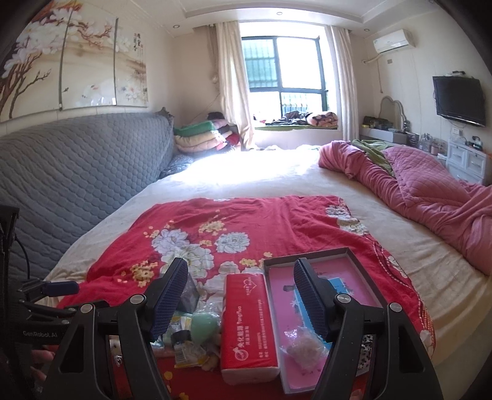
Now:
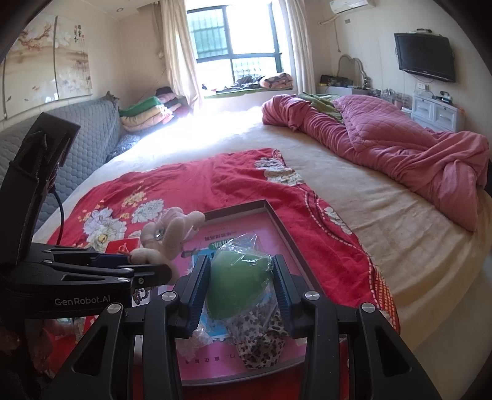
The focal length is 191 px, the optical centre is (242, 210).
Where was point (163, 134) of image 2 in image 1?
[220, 161]
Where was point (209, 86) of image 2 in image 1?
[258, 117]
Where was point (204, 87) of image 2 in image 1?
[254, 117]
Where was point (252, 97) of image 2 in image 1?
[300, 134]
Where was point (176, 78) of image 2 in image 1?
[229, 105]
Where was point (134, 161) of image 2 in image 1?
[197, 185]
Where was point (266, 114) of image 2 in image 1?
[323, 157]
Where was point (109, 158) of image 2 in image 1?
[163, 175]
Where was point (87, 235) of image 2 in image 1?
[160, 255]
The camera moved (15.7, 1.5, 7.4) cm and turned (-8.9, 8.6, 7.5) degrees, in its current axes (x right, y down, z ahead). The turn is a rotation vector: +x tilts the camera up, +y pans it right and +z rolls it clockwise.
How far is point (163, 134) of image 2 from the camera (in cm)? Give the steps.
Match in image 1: (220, 161)
Lens distortion: too large to triangulate
Estimated depth: about 141.2 cm
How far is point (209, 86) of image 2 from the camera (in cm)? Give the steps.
Match in image 1: (258, 117)
Lens distortion: too large to triangulate
Estimated depth: about 276.7 cm
